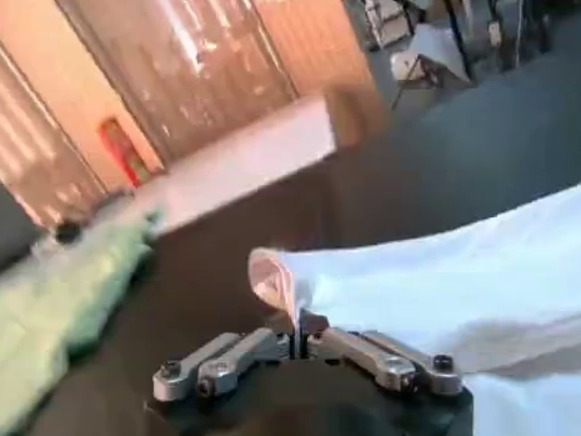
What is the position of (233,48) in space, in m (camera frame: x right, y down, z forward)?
(-0.180, -0.530, 1.282)

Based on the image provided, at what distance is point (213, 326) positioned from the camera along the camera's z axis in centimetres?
37.8

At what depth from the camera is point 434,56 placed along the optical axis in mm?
3001

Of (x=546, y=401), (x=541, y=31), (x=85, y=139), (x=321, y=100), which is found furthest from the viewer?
(x=541, y=31)

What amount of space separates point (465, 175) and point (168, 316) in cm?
33.3

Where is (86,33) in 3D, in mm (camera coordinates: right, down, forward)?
(-597, -541, 1182)

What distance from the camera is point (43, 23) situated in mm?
1216

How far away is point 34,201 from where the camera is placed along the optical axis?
159.0cm

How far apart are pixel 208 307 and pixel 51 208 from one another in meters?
1.496

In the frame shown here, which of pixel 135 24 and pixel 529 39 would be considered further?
pixel 529 39

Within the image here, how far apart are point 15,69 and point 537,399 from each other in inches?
71.37

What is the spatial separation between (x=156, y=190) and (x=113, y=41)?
52.9 centimetres

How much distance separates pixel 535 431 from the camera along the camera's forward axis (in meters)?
0.177

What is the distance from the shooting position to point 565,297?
22.9cm

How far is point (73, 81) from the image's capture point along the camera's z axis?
132.6 centimetres

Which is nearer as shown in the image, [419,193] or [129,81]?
[419,193]

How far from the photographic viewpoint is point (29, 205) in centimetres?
158.7
